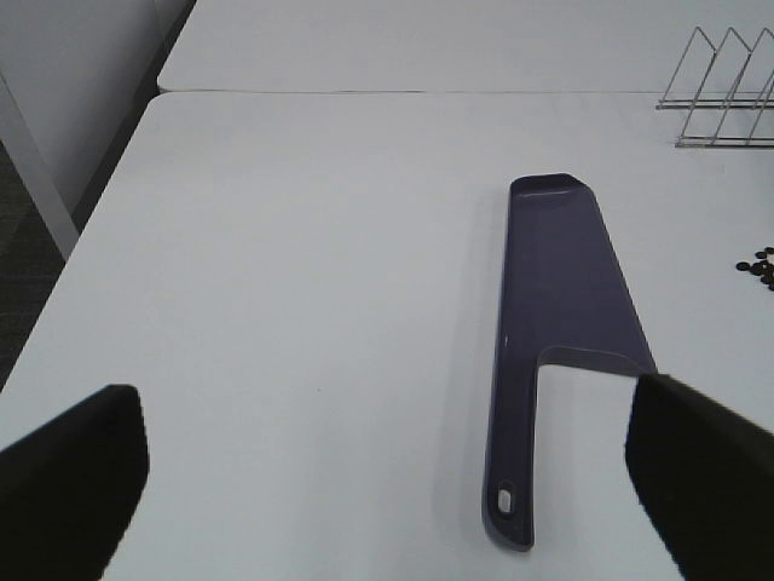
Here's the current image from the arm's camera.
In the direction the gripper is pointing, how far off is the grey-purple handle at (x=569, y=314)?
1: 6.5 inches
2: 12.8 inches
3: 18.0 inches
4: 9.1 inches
2
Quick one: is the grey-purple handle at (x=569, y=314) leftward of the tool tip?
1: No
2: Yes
1
